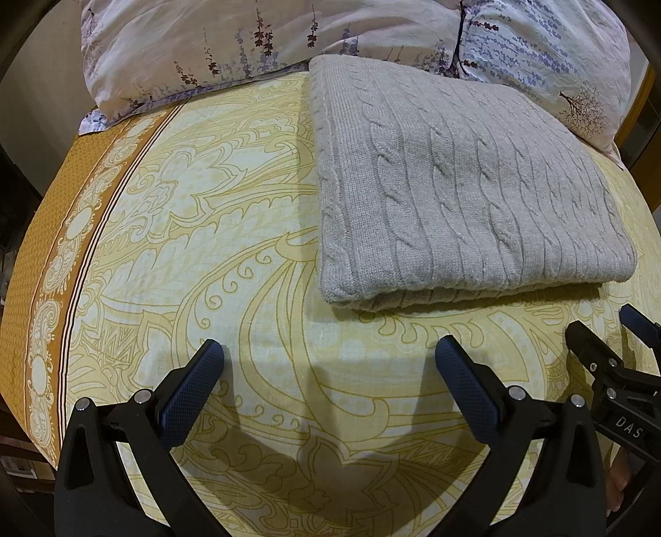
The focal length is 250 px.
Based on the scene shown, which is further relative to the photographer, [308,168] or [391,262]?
[308,168]

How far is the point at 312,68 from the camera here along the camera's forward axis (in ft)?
0.549

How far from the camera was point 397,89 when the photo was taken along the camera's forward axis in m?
0.130

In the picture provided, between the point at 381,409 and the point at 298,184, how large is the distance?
0.134 meters

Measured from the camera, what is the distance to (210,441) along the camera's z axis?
9.6cm

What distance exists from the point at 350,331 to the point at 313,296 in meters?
0.024

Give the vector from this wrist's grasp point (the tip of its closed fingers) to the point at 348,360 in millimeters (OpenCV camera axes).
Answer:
(9, 8, -18)

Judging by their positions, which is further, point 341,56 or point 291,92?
point 291,92

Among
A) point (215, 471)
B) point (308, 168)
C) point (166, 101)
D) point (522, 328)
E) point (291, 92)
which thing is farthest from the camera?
point (166, 101)

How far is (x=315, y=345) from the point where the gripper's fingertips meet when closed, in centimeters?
1.6

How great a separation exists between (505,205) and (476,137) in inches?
1.60

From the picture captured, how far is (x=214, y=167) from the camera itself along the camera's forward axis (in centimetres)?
16.2

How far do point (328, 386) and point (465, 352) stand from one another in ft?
0.203

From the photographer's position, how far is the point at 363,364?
0.112 m

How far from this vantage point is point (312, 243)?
5.37 inches

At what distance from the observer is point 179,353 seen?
11.3 centimetres

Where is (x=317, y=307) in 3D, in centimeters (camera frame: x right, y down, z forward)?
(-0.6, 1.9, 12.3)

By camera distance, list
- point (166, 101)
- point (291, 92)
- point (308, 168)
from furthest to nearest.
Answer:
point (166, 101)
point (291, 92)
point (308, 168)

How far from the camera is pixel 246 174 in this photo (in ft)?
0.516

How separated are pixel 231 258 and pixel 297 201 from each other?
51 mm

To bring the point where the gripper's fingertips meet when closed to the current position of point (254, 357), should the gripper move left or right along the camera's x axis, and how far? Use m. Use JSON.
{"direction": "left", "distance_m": 0.035}

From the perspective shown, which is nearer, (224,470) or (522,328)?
(224,470)

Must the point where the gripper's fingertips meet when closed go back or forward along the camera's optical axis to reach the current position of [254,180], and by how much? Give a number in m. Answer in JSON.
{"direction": "forward", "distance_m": 0.024}

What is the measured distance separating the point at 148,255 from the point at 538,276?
232 millimetres

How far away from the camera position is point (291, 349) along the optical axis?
11.4 centimetres

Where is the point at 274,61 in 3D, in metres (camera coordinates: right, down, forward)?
(-0.062, -0.232, 0.213)

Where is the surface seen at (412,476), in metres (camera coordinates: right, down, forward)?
(0.040, 0.101, 0.088)
